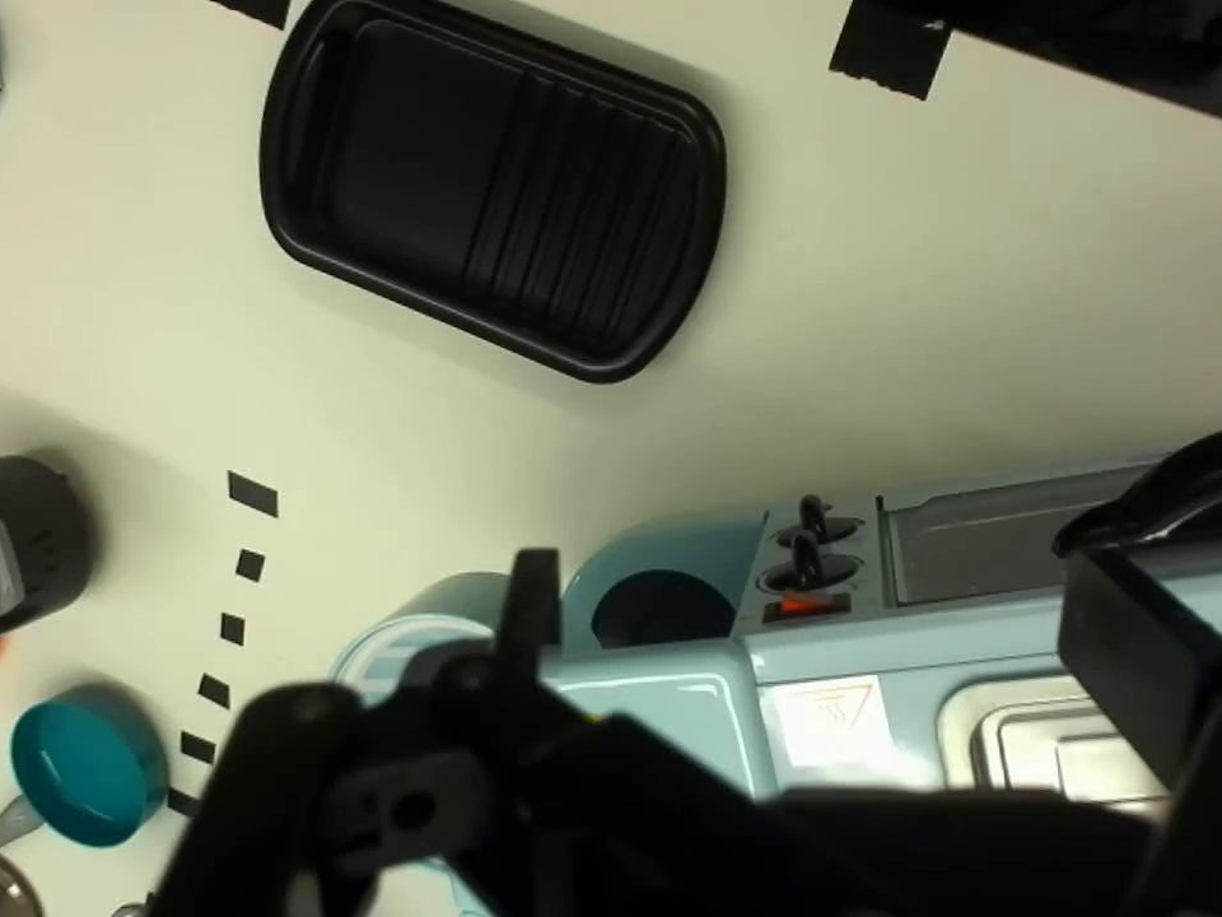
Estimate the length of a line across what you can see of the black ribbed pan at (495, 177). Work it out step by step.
Real span ~ 25.7 cm
Edge pixels: (267, 101), (711, 265)
Span in the image = sqrt((711 - 267)**2 + (265 - 101)**2) = 473 px
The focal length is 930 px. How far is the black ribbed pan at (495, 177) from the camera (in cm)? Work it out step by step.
Depth = focal length * real span / span in the image = 930 * 25.7 / 473 = 50.5 cm
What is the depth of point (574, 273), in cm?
51.4
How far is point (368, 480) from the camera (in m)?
0.575
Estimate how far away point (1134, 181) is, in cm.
43.9
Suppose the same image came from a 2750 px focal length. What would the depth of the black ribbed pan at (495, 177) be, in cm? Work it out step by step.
Depth = focal length * real span / span in the image = 2750 * 25.7 / 473 = 149.4 cm
